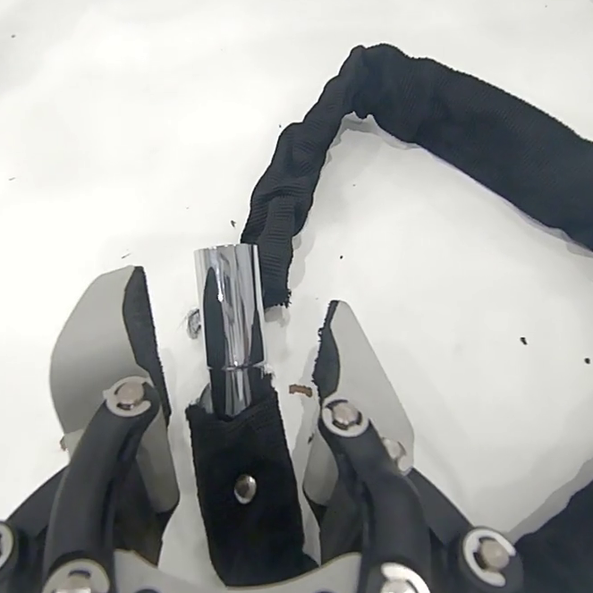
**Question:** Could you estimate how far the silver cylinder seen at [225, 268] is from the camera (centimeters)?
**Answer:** 12.3 cm

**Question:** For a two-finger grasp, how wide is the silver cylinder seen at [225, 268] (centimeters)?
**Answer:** 1.7 cm

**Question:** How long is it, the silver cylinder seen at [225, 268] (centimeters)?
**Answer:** 4.7 cm

